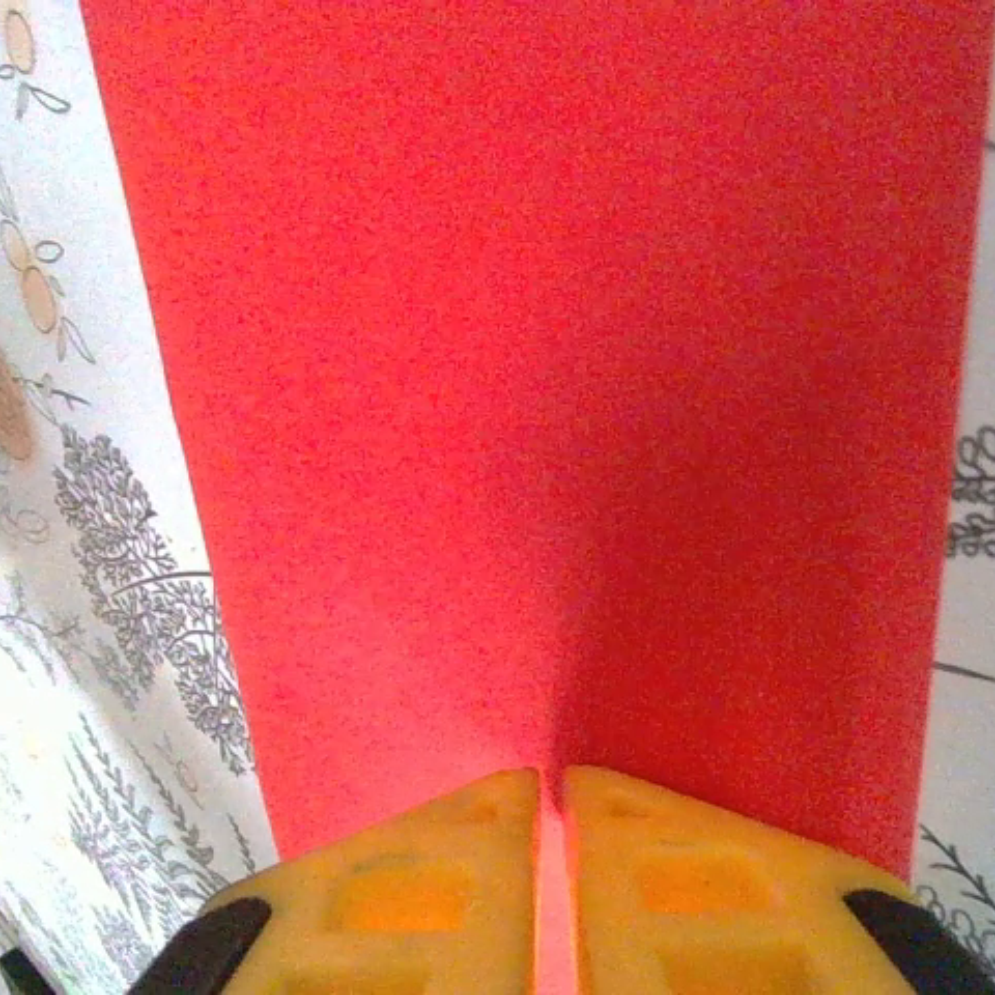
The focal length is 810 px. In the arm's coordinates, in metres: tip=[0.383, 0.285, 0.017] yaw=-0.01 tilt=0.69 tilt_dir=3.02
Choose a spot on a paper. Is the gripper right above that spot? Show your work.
Paper: at (537, 374)
Going straight down, the gripper lands at: (566, 793)
Error right in the image ≈ 0.000 m
Error up in the image ≈ 0.050 m
Image right, in the arm's axes = (cos(yaw), sin(yaw)) = (cos(-0.01), sin(-0.01)) = (1.000, -0.010)
Image up, in the arm's axes = (-sin(yaw), cos(yaw)) = (0.010, 1.000)
Move = error right × image right + error up × image up = 0.000 × (1.000, -0.010) + 0.050 × (0.010, 1.000) = (0.001, 0.050) m
Goal = tip + move = (0.383, 0.285) + (0.001, 0.050) = (0.384, 0.335) m
Distance to move = √(0.001² + 0.050²) = 0.050 m
Lined up (within 0.02 m)? 0.050 ≥ 0.02, so no
